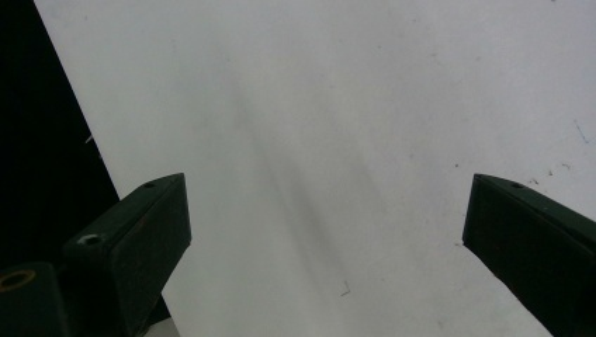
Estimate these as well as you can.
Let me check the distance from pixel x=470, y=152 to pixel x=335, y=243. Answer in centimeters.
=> 8.9
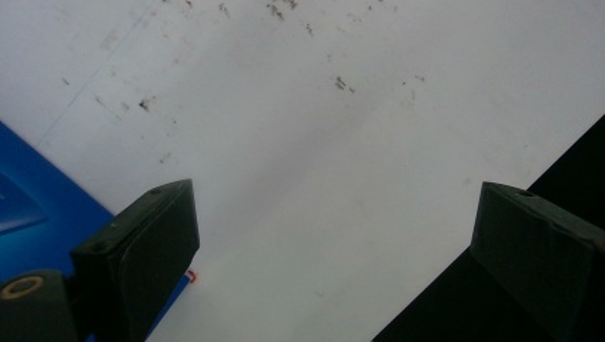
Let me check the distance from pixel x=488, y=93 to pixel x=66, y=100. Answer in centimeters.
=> 31.0
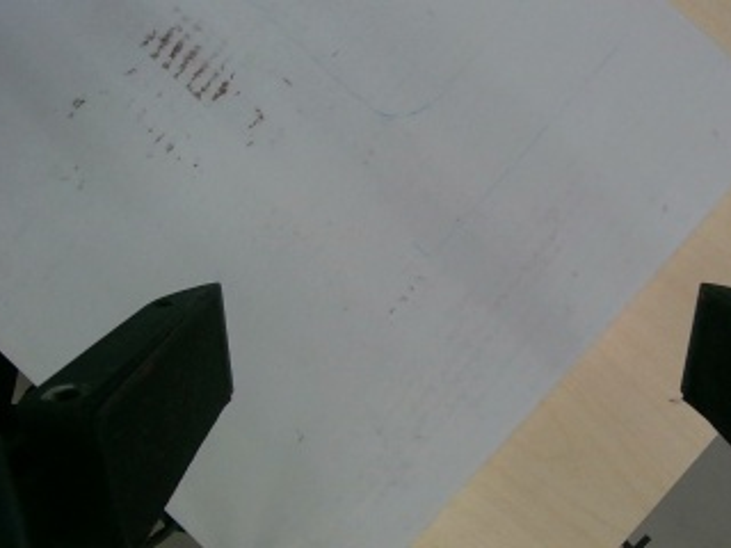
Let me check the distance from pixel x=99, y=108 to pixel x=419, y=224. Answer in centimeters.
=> 24.2
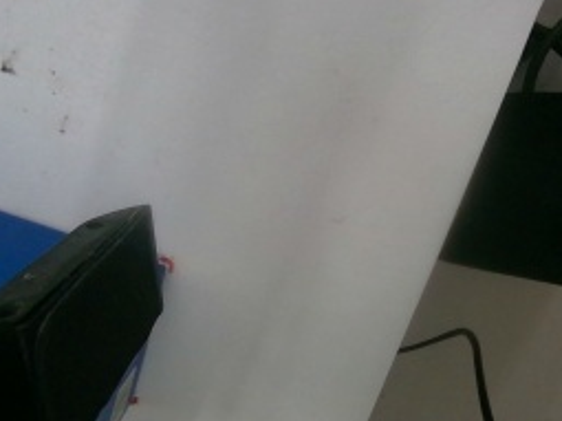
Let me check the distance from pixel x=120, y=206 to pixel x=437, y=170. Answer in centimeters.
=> 17.8
